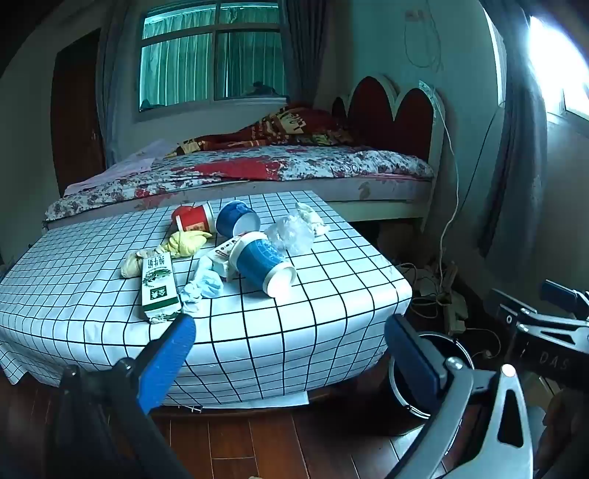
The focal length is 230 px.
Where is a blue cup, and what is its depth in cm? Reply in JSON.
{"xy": [236, 220], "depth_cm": 39.9}
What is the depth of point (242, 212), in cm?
40.7
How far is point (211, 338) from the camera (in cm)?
25.8
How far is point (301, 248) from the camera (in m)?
0.398
